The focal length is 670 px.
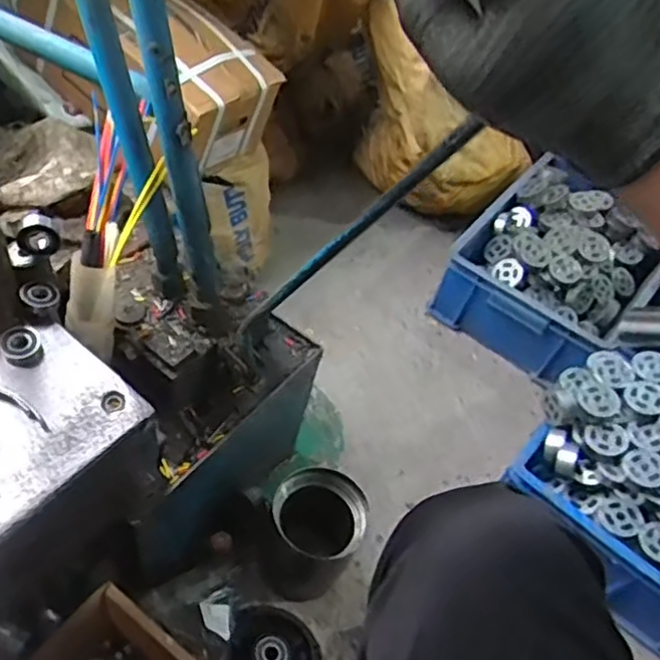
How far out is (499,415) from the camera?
119.1 centimetres

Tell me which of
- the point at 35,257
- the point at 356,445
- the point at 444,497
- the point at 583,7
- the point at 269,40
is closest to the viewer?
the point at 583,7

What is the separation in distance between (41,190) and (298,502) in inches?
20.64

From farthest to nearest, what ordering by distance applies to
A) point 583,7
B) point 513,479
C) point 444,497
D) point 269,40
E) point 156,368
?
point 269,40
point 513,479
point 156,368
point 444,497
point 583,7

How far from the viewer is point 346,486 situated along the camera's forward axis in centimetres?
85.4

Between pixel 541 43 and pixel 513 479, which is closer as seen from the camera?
pixel 541 43

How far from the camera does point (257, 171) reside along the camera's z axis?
3.890 feet

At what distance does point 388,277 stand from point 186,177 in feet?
2.79

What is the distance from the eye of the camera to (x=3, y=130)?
35.11 inches

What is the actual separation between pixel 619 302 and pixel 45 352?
0.99 metres

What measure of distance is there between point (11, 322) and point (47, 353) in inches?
1.73

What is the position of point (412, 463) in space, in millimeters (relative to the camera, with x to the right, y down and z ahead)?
(128, 218, 1093)

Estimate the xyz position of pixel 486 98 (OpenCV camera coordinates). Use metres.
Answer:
(0.065, -0.097, 0.312)

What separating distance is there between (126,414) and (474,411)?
78.1 cm

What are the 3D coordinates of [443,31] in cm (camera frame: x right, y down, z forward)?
(4.5, -12.3, 30.3)

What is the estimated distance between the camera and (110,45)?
21.37 inches

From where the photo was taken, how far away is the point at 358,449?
107.4 centimetres

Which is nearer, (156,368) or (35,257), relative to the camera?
(35,257)

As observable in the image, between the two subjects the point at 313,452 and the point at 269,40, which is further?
the point at 269,40

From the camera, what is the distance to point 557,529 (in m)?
0.47

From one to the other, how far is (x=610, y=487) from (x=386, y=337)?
454 millimetres

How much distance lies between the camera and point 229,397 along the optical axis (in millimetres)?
777

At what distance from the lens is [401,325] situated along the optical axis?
1289 mm
